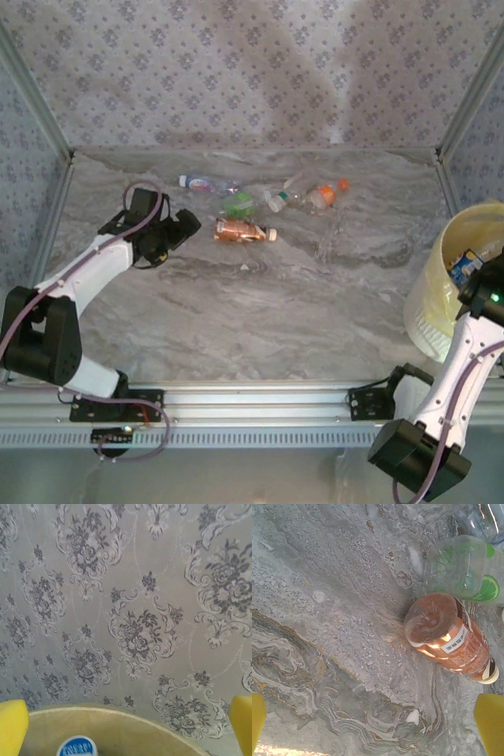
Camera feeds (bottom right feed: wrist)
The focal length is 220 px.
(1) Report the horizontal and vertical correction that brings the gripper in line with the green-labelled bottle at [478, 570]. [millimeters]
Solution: 99 to the right, then 33 up
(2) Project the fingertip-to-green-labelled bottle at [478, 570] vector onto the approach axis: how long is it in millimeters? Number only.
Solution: 127
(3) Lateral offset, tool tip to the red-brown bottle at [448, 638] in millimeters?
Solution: 65 to the right
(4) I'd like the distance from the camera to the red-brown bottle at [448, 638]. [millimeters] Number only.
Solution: 176
